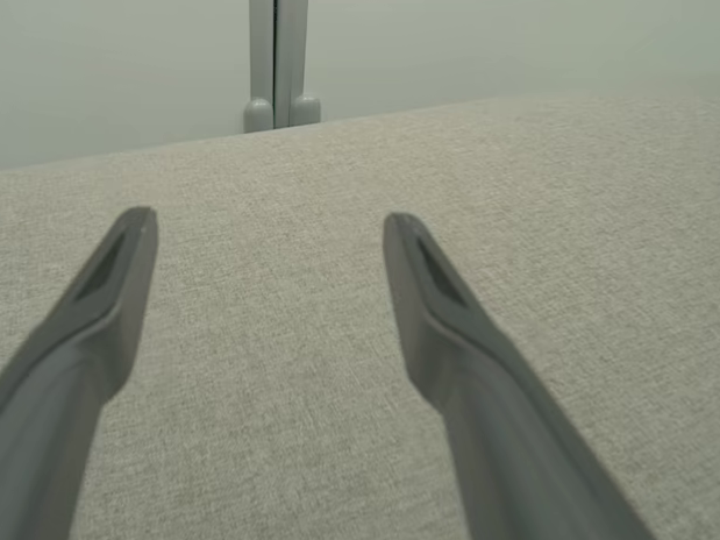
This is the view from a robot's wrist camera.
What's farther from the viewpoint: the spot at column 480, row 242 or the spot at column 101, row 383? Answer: The spot at column 480, row 242.
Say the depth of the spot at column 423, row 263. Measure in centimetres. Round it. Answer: 9 cm.
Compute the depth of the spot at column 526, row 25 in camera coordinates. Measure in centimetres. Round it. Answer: 81 cm.
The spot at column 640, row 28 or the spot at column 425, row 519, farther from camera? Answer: The spot at column 640, row 28.
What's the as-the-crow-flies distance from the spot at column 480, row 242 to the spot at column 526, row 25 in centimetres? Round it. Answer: 65 cm.
